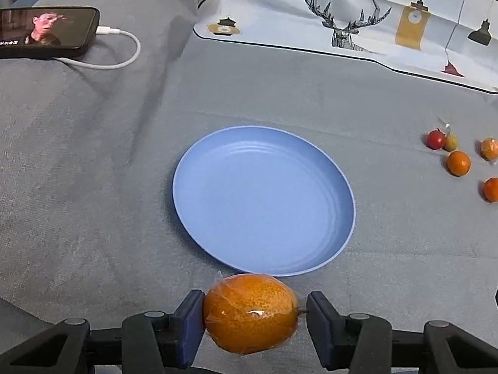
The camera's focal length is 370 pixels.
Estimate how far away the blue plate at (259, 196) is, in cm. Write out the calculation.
Real span ~ 19.9 cm
Opposite edges: (172, 187), (355, 213)
Span in pixels = sqrt((355 - 172)**2 + (213 - 187)**2) = 185 px
Distance = focal length * real span / span in pixels = 370 * 19.9 / 185 = 39.8 cm
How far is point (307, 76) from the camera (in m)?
0.569
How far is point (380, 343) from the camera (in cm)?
8.5
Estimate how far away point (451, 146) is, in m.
0.526
